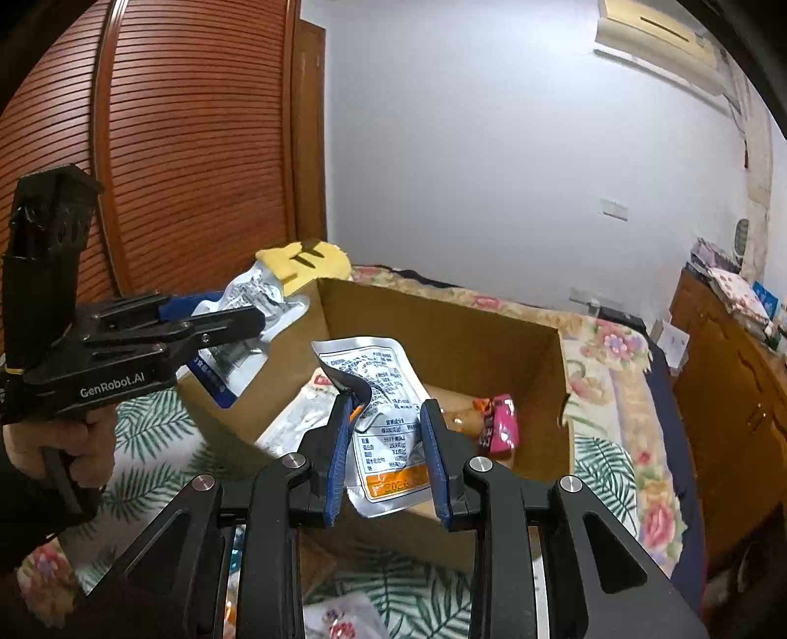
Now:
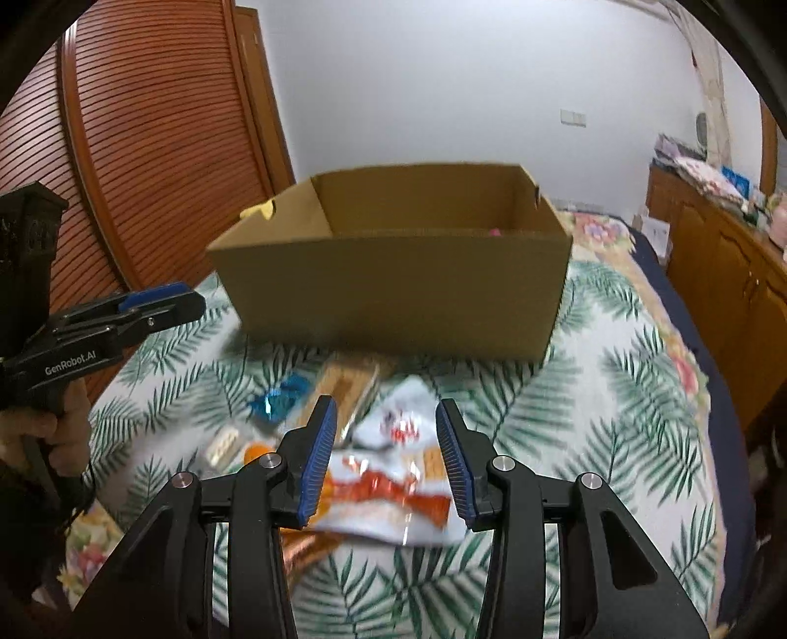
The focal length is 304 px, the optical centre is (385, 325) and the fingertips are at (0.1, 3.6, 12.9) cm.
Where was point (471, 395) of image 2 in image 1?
[417, 602]
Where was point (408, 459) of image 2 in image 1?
out of view
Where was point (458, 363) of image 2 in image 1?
[416, 567]
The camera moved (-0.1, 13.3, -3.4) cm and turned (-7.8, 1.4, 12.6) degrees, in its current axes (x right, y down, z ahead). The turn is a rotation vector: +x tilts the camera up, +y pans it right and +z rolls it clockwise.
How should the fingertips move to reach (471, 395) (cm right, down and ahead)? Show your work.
Match in image 1: (417, 602)
Lens distortion: too large to triangulate
Depth ~ 23.3 cm
Right of the camera ~ 7.0 cm
Down from the camera ~ 5.6 cm
From the fingertips = (right, down, depth) - fingertips = (7.0, 5.6, 23.3) - (0.1, 3.6, 12.9) = (6.9, 2.0, 10.4) cm
Between the fingers? no
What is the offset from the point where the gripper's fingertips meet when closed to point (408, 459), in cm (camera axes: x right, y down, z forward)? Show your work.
Match in image 1: out of view, so can't triangulate
Depth ~ 18.0 cm
Right of the camera ~ 1.5 cm
Down from the camera ~ 8.6 cm
From the fingertips = (right, down, depth) - fingertips = (1.5, 8.6, 18.0) - (0.1, 3.6, 12.9) = (1.4, 5.0, 5.1) cm
Between the fingers? no
